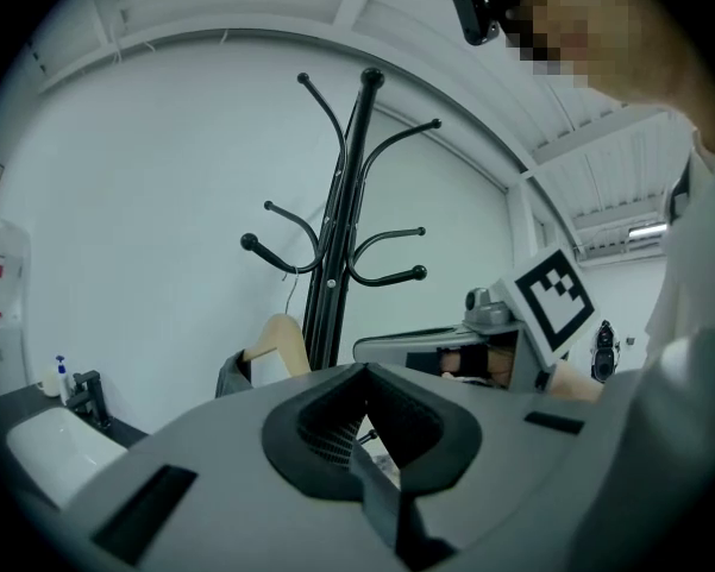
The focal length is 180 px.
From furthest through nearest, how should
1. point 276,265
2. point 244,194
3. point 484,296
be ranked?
point 244,194 → point 276,265 → point 484,296

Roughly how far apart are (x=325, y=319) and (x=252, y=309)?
31.9 cm

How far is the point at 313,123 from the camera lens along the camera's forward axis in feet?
1.820

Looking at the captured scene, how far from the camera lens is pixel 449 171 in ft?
3.334

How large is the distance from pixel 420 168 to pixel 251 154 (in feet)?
2.966

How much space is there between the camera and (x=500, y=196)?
4.136ft

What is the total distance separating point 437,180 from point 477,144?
0.579 m

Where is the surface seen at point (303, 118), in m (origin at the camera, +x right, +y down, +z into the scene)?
(-0.221, -0.670, 0.543)

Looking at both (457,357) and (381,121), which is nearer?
(457,357)

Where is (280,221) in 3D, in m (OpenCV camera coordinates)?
(-0.235, -0.193, 0.502)

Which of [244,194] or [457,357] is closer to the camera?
[457,357]

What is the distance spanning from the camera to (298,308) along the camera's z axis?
0.513m

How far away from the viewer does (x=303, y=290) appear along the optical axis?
52.2 centimetres

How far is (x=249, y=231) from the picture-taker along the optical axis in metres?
0.473

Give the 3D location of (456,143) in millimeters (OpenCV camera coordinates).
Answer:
(738, -1078, 1021)

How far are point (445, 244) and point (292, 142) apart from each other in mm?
890

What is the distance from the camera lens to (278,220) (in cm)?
50.1

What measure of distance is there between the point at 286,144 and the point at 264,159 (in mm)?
103

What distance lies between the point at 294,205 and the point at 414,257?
594mm

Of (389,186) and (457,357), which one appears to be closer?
(457,357)

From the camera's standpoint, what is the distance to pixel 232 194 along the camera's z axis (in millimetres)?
460

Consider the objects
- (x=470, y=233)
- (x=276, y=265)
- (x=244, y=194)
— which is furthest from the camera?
(x=470, y=233)

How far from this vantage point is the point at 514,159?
3.712ft
